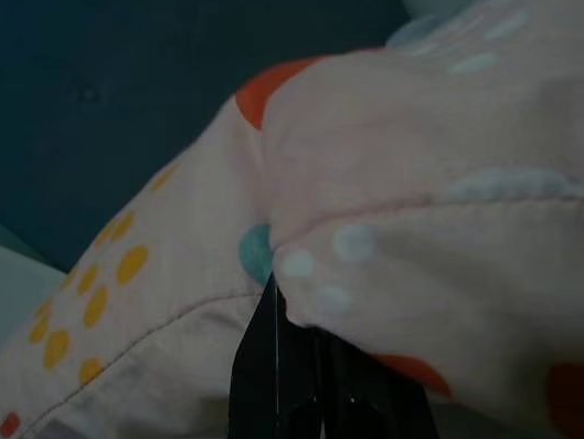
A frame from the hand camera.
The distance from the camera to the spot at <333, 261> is 0.070 m.
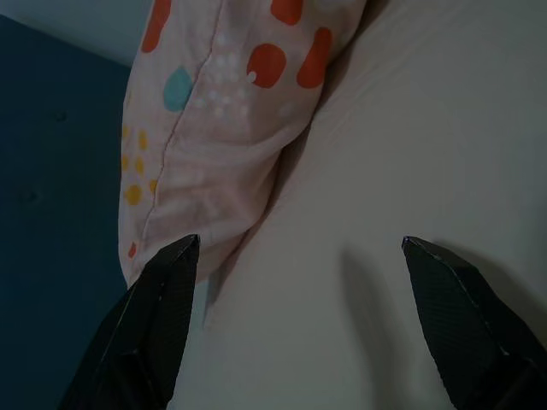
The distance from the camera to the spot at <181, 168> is 0.254 m.
